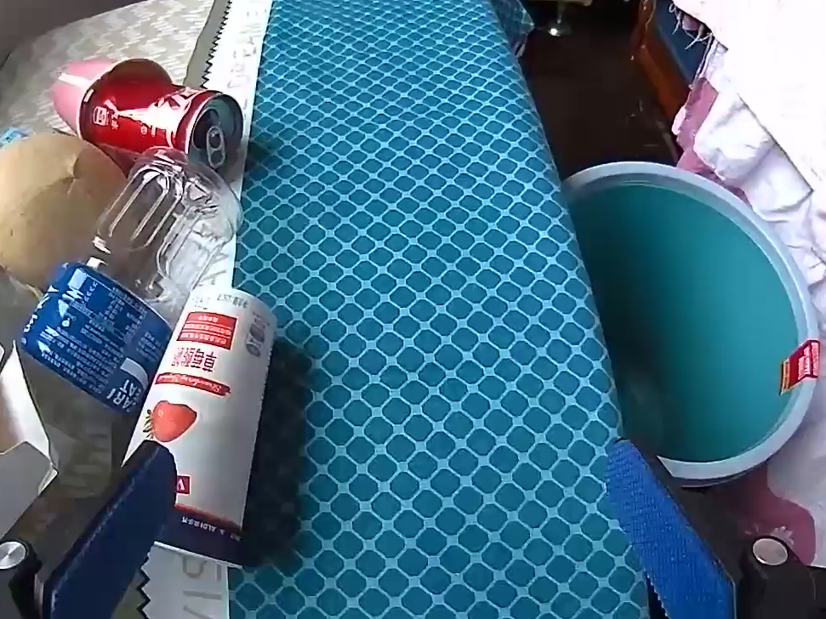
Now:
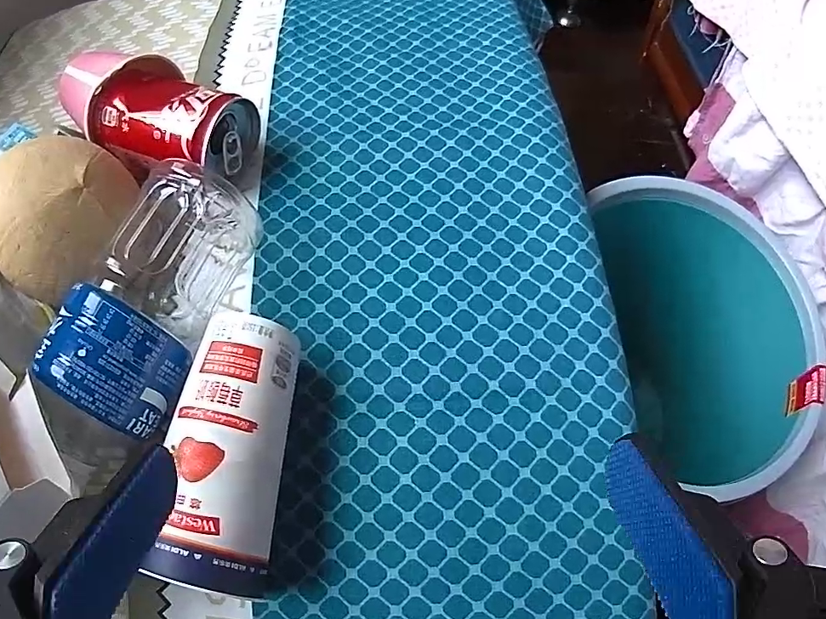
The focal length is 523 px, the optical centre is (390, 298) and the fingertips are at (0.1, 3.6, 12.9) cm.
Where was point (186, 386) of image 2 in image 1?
[164, 356]
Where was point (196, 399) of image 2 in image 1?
[172, 365]
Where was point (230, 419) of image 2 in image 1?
[203, 382]
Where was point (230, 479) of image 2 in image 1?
[202, 439]
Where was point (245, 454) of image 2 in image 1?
[217, 417]
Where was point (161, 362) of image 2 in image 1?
[141, 334]
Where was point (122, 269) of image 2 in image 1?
[107, 246]
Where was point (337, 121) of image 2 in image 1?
[317, 116]
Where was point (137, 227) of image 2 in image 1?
[121, 208]
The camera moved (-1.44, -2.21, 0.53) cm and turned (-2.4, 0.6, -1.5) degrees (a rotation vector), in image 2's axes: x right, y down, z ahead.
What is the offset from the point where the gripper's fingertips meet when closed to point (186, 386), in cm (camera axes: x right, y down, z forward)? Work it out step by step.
Same point in image 1: (164, 356)
Lens distortion: large, but it mostly cancels out here
Corrected for the turn = (164, 356) rotated by (2.4, -0.6, 1.5) degrees = (157, 328)
Disparity in y = 328 − 386 = -58 px
Pixels from centre = 328 − 298 = 30 px
Depth = (focal length × move down − pixels from centre × move ahead) / disparity = (523 × (-2.21) − 30 × 0.53) / (-58) = (-1155.83 − 15.9) / (-58) = -1171.73 / (-58) = 20.2 cm
Right of the camera ≈ -8.4 cm
Down from the camera ≈ 3.7 cm
Offset = (right, down, depth) − fingertips = (-8.4, 3.7, 20.2) − (0.1, 3.6, 12.9) = (-8.5, 0.1, 7.3) cm
Between the fingers? no
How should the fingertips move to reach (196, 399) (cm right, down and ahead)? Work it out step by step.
Same point in image 1: (172, 365)
Lens distortion: small
Corrected for the turn = (172, 365) rotated by (2.4, -0.6, 1.5) degrees = (165, 337)
Disparity in y = 337 − 399 = -62 px
Pixels from centre = 337 − 298 = 39 px
Depth = (focal length × move down − pixels from centre × move ahead) / disparity = (523 × (-2.21) − 39 × 0.53) / (-62) = (-1155.83 − 20.67) / (-62) = -1176.5 / (-62) = 19.0 cm
Right of the camera ≈ -7.5 cm
Down from the camera ≈ 3.9 cm
Offset = (right, down, depth) − fingertips = (-7.5, 3.9, 19.0) − (0.1, 3.6, 12.9) = (-7.6, 0.3, 6.1) cm
Between the fingers? no
